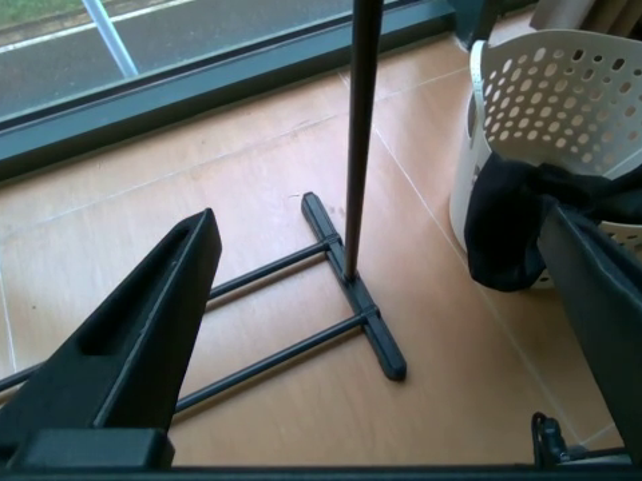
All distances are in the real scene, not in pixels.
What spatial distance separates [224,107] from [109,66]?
238 millimetres

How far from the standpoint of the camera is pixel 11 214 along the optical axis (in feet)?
2.972

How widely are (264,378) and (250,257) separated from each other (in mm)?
231

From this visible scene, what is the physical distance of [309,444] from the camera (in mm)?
707

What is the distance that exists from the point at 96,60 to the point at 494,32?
94.8 centimetres

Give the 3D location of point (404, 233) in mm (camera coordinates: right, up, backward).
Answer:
(168, 16, -871)

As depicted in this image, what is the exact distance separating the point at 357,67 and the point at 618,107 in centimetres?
65.1

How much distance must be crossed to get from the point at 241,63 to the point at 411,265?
1.920ft

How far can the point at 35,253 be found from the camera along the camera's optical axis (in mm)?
868

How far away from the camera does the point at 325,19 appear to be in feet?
3.358

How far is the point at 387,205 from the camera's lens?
899mm

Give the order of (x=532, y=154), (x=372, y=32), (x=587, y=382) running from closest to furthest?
(x=372, y=32), (x=587, y=382), (x=532, y=154)

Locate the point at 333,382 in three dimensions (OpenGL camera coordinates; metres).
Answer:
(0.022, -0.243, -0.748)

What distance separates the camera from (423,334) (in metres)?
0.781

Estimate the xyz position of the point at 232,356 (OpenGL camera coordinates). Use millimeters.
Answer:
(-154, -201, -773)

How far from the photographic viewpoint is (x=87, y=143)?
93.9cm

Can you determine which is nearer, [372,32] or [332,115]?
[372,32]

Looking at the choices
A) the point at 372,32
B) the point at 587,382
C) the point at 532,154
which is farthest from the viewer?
the point at 532,154

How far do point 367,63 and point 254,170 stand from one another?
619 mm

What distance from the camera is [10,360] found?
2.563ft

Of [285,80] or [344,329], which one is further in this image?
[285,80]

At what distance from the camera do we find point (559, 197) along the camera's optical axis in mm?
552

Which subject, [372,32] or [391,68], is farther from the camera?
[391,68]
